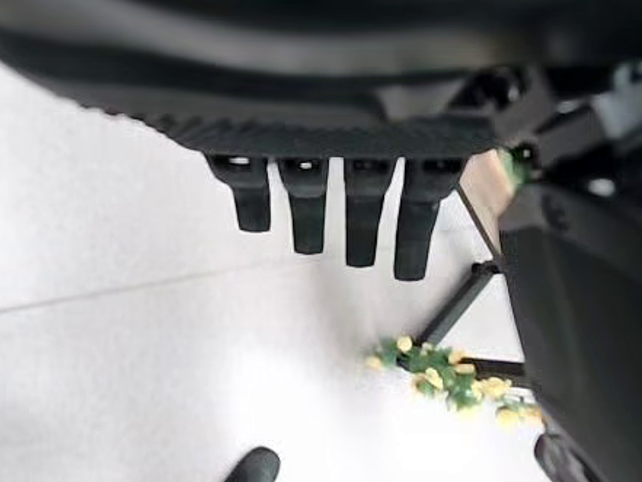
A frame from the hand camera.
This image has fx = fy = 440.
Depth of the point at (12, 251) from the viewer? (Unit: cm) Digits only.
53.6
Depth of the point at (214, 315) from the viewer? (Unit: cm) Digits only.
62.3
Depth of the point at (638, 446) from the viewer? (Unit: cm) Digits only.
6.4
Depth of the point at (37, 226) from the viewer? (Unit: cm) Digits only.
55.2
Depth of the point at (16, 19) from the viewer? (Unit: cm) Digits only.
5.2
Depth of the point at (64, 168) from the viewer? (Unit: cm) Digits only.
57.8
